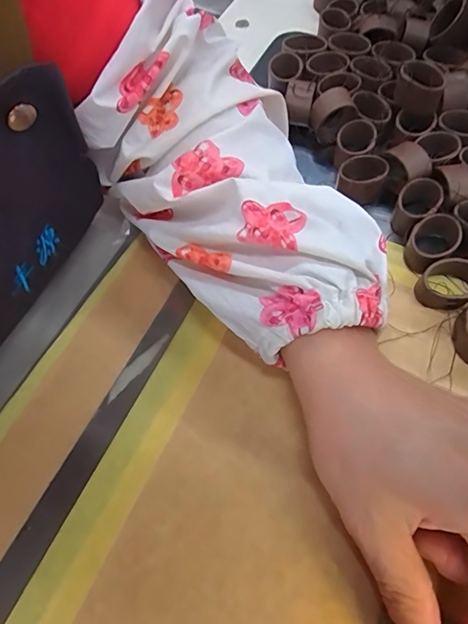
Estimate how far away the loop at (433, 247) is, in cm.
24.6
